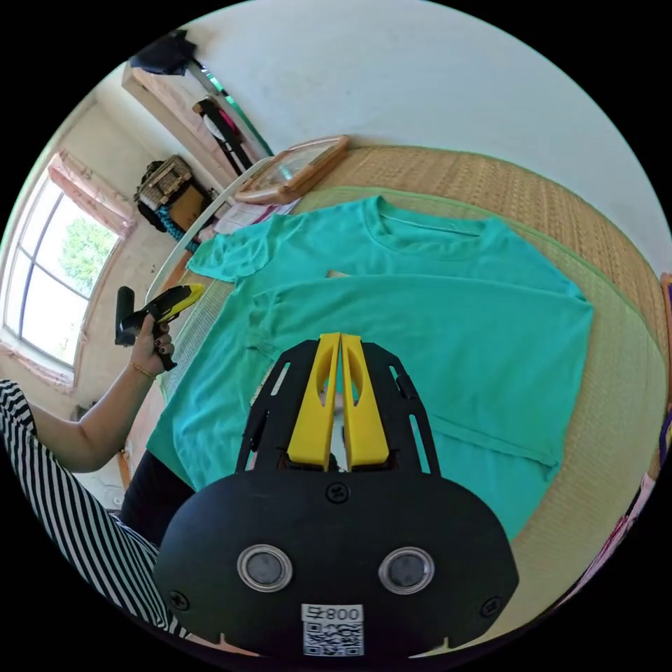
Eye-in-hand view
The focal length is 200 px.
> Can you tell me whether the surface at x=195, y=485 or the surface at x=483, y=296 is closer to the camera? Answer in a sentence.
Pretty sure it's the surface at x=483, y=296.
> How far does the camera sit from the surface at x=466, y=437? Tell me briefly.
204 mm from the camera.
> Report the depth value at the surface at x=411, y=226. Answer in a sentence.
I'd estimate 344 mm.
